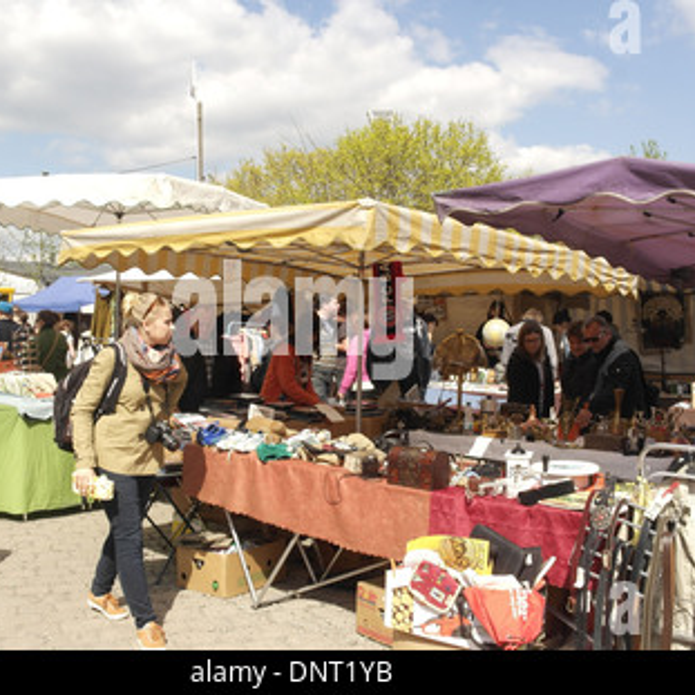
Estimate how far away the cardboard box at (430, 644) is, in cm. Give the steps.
Edges: (392, 635), (465, 650)
Physical span ≈ 30.6 cm
Span in pixels = √((465 - 392)² + (650 - 635)²) = 75 px
Focal length ≈ 780 px
Distance from the camera = focal length · physical span / span in pixels = 780 · 30.6 / 75 = 318.2 cm
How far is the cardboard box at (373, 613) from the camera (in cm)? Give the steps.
Edges: (372, 582), (374, 642)
Physical span ≈ 30.2 cm
Span in pixels = √((374 - 372)² + (642 - 582)²) = 60 px
Distance from the camera = focal length · physical span / span in pixels = 780 · 30.2 / 60 = 392.6 cm
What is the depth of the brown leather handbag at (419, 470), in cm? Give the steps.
Edges: (386, 463), (451, 472)
Physical span ≈ 30.8 cm
Span in pixels = √((451 - 386)² + (472 - 463)²) = 66 px
Distance from the camera = focal length · physical span / span in pixels = 780 · 30.8 / 66 = 364.0 cm
